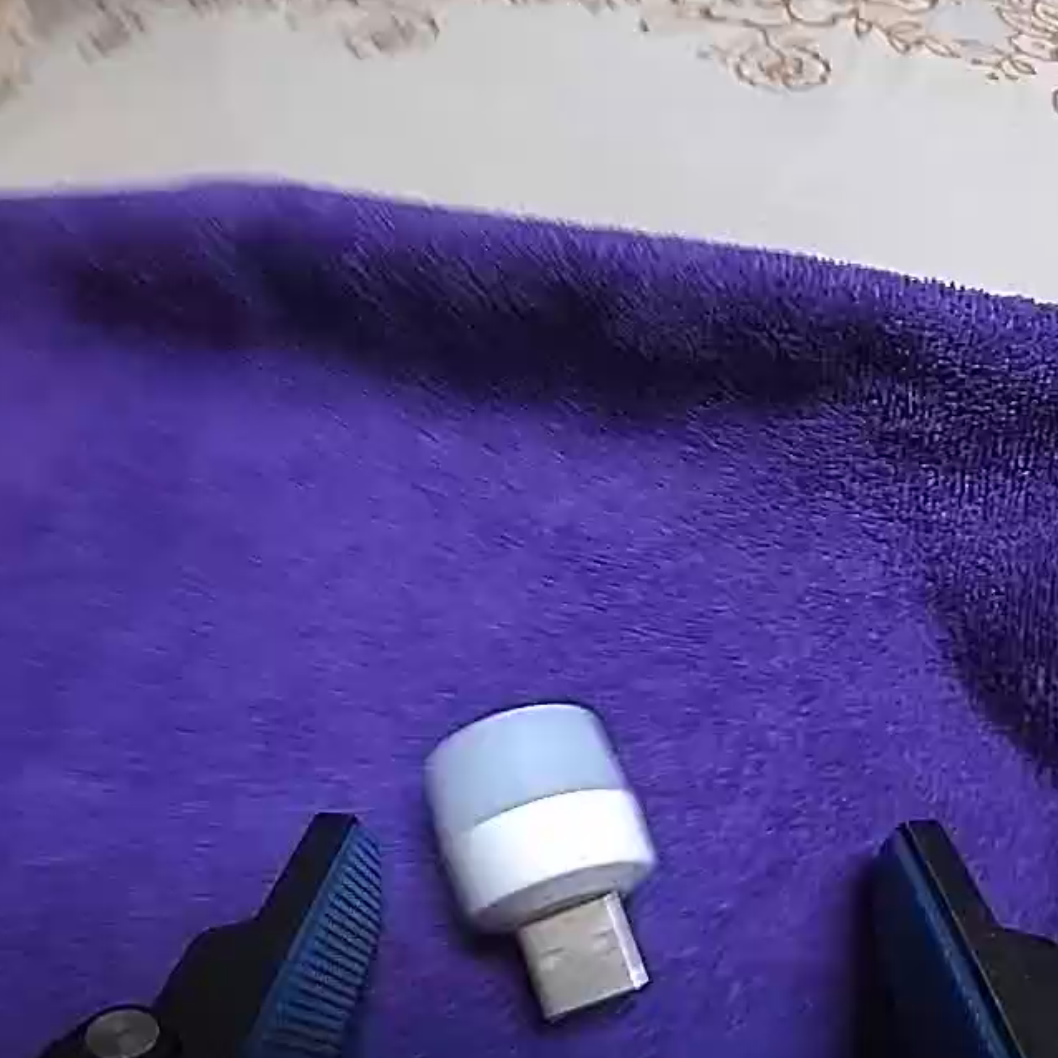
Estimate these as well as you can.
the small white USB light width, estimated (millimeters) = 24
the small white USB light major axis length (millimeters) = 36
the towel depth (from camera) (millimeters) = 159
